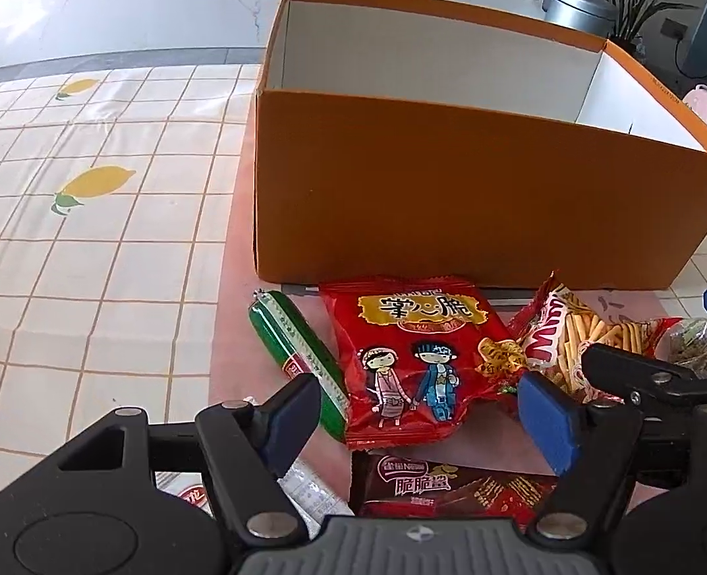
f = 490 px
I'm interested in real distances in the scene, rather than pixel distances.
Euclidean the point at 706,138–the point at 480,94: 20.8 cm
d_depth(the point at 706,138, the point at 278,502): 19.6 cm
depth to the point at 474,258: 27.0 cm
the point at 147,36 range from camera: 141.4 cm
